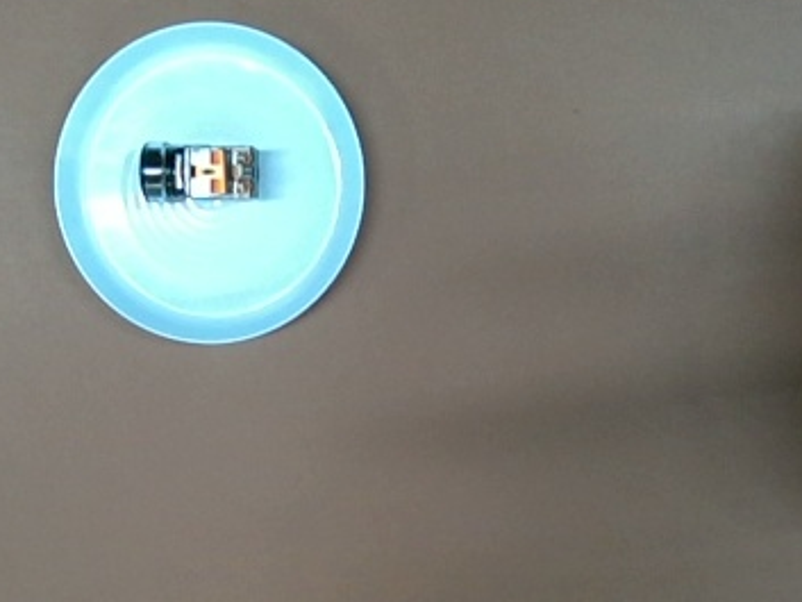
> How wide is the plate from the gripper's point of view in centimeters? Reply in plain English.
18.7cm wide.
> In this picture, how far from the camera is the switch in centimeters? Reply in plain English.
It's 50.5cm away.
